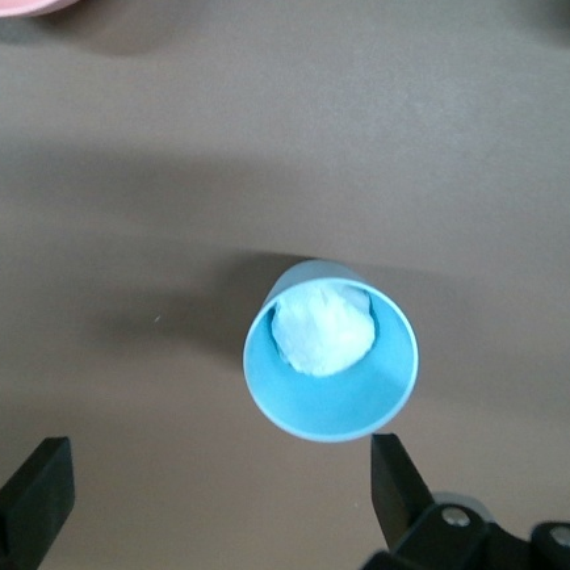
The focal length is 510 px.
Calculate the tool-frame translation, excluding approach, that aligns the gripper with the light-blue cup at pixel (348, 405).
Right 2.2 in, then down 0.8 in
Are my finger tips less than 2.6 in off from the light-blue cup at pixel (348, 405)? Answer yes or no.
No
